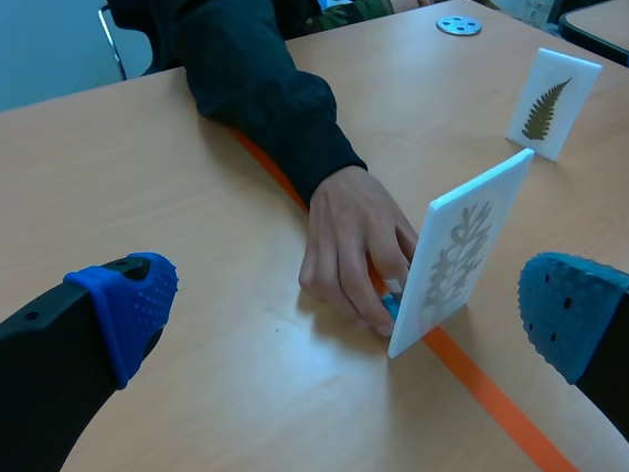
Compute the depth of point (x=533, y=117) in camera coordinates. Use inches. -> 18.4 in
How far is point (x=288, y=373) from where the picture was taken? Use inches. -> 12.1 in
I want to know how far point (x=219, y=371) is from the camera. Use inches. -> 12.0 in
